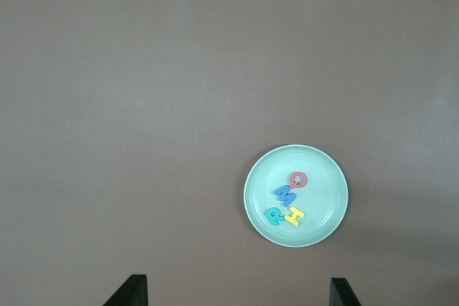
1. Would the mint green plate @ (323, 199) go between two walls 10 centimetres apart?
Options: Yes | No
No
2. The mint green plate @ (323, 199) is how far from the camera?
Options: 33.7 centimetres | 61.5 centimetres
61.5 centimetres
